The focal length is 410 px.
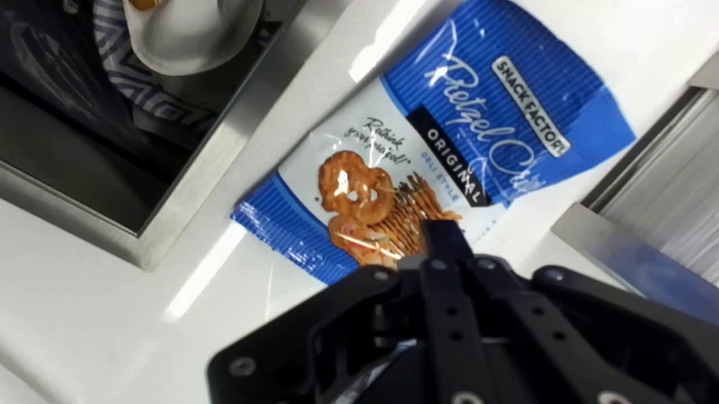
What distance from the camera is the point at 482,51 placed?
0.194 m

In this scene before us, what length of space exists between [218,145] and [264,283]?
9.0 centimetres

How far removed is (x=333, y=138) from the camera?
21.4 cm

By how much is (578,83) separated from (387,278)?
140mm

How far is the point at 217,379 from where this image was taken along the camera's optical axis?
80 millimetres

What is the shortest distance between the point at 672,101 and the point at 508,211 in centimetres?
11.6

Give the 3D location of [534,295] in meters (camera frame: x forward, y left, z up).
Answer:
(0.103, -0.043, -0.023)

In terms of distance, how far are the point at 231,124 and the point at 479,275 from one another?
15.0 centimetres

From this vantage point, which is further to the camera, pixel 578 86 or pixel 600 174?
pixel 600 174

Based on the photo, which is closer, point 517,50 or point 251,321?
point 517,50

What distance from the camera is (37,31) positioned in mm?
342

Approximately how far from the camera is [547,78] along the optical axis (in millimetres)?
192

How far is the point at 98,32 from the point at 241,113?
0.780 feet

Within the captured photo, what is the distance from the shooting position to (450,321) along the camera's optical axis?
0.306 ft

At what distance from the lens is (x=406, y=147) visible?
212 mm

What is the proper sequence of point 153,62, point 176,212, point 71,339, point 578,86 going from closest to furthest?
1. point 578,86
2. point 176,212
3. point 71,339
4. point 153,62

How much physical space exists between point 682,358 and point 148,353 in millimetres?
274

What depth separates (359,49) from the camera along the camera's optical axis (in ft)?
0.688

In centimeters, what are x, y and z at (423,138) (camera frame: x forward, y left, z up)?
(21.0, -3.1, 3.3)

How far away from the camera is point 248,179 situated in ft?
0.748

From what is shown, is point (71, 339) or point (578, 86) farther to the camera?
point (71, 339)

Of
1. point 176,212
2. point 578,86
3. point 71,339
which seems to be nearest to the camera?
point 578,86

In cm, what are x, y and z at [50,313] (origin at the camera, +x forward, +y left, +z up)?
(24.0, 18.1, -6.4)
